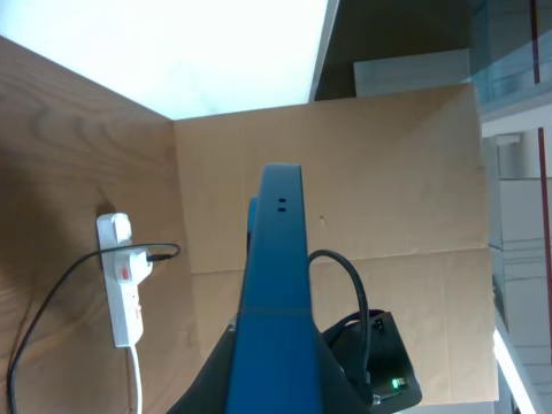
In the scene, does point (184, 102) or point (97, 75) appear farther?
point (184, 102)

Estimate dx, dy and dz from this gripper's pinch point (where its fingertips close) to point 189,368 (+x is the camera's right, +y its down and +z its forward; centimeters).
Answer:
(-21.0, 35.9, 80.9)

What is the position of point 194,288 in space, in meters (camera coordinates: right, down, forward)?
(-0.217, 0.217, 1.002)

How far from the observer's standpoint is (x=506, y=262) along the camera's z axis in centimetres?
296.1

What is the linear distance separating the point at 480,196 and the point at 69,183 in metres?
0.863

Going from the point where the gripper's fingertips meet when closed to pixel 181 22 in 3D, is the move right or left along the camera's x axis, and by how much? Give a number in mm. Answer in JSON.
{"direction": "left", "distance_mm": 108}

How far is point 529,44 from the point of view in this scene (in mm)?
2625

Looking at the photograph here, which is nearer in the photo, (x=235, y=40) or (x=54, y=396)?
(x=54, y=396)

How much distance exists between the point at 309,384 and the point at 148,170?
2.547ft

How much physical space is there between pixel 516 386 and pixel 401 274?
2372 mm

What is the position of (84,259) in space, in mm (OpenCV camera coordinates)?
(-263, 72, 510)

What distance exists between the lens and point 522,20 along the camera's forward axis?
8.388ft

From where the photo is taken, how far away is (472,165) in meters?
0.888

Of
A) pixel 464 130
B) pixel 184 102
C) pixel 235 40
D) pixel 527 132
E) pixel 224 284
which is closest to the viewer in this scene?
pixel 235 40

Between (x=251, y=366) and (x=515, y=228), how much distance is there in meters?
3.439

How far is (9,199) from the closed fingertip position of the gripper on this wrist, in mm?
403

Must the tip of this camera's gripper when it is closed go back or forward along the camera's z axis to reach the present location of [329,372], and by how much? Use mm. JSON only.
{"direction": "back", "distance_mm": 29}

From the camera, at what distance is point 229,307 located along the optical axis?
100.2cm

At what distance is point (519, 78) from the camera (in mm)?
2631

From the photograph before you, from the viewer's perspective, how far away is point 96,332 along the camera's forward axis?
52.0 cm

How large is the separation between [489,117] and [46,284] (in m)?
2.657

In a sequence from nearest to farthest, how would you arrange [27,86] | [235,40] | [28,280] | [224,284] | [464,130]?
[28,280] < [27,86] < [235,40] < [464,130] < [224,284]

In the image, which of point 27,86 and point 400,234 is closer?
point 27,86

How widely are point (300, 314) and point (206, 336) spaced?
1013mm

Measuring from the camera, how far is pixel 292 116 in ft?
3.053

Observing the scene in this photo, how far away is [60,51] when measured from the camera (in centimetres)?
46.1

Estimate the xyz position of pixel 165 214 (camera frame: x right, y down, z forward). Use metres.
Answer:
(-0.253, 0.017, 0.852)
